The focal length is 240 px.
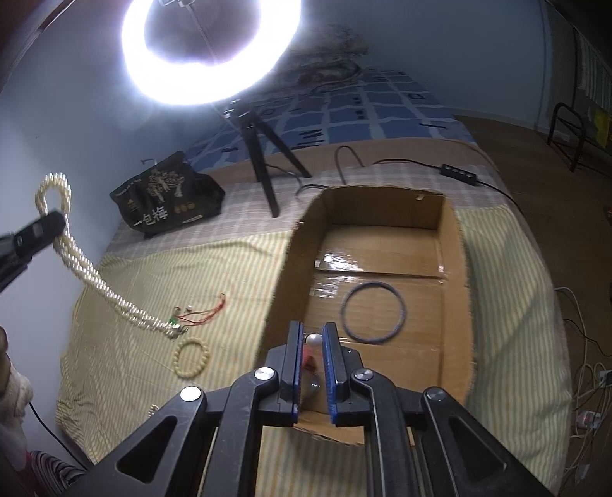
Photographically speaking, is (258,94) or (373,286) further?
(258,94)

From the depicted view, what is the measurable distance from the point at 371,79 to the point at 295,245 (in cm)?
116.2

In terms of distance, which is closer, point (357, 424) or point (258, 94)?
point (357, 424)

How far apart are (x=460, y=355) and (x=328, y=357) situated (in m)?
0.147

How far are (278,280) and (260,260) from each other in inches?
4.59

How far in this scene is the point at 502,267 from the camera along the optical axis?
228mm

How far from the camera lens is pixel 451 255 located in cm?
22.7

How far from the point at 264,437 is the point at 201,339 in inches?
6.04

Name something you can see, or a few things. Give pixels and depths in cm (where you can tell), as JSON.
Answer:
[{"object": "switch block", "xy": [457, 170], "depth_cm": 34.7}, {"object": "striped cloth", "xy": [151, 275], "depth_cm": 38.8}, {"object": "black bag", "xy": [167, 201], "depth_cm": 41.7}, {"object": "open cardboard box", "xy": [450, 228], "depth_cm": 23.5}, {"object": "tripod", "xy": [261, 167], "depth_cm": 37.0}, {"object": "blue ring", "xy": [374, 313]}]

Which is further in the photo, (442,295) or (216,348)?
(216,348)

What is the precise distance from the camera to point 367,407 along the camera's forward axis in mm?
64

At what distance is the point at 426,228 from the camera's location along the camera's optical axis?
29.2cm

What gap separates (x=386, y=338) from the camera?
0.223 m

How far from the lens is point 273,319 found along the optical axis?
216 mm

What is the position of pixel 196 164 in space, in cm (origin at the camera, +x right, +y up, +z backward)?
(-37.0, 29.0, -71.2)

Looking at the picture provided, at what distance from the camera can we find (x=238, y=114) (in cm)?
32.1

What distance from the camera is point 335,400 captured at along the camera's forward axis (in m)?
0.069

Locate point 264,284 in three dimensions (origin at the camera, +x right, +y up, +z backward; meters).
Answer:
(-0.055, -0.047, -0.312)
